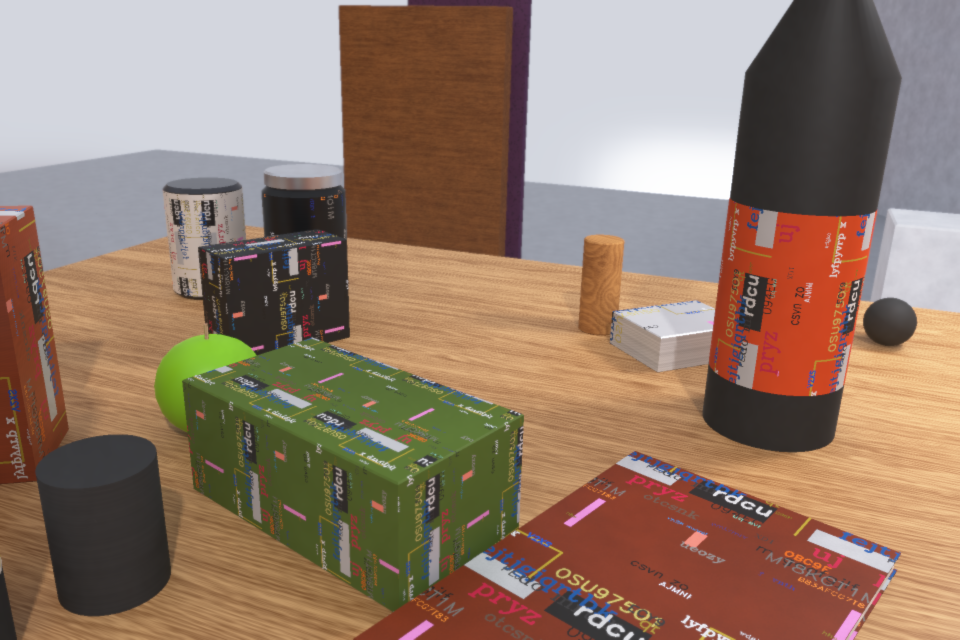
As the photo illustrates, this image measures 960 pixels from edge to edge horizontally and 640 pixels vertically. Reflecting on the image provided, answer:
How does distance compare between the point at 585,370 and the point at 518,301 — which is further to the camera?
the point at 518,301

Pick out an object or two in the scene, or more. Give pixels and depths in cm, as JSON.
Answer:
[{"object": "box", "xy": [356, 464], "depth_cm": 35.5}]

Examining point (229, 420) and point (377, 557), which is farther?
point (229, 420)

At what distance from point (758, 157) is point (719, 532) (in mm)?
222

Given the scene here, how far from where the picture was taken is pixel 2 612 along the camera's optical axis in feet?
1.054

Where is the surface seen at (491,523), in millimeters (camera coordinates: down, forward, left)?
(103, 406, -6)

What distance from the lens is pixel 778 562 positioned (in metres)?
0.389

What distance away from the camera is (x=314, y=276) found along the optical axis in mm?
659

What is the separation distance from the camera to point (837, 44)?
447 millimetres

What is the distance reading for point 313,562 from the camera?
1.302 ft

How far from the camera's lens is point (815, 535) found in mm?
412

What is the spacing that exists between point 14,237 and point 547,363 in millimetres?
386

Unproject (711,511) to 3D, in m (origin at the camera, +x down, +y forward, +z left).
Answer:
(0.103, 0.431, -0.124)

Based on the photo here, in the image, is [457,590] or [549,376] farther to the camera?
[549,376]

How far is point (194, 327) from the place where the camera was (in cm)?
71.5

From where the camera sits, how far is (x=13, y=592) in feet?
1.221

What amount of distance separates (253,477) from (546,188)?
4.842 meters

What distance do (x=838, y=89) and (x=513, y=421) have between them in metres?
0.260
